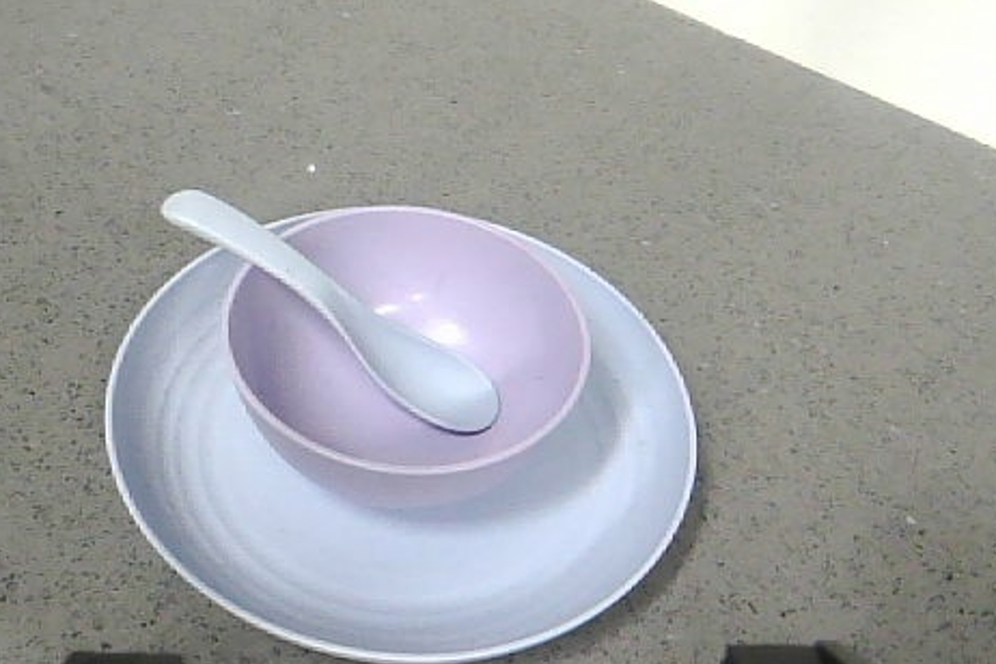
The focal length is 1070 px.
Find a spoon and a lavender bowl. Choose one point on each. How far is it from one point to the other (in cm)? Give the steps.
Spoon: at (436, 382), depth ≈ 43.3 cm
Lavender bowl: at (436, 270), depth ≈ 44.2 cm
Offset in the image plane ≈ 4.7 cm
Depth offset = 44.2 − 43.3 = 0.9 cm
Straight-line distance = √(offset in the image plane² + depth offset²) = √(4.7² + 0.9²) = 4.8 cm
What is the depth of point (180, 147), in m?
0.54
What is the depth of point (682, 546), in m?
0.42
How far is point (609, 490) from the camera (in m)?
0.42
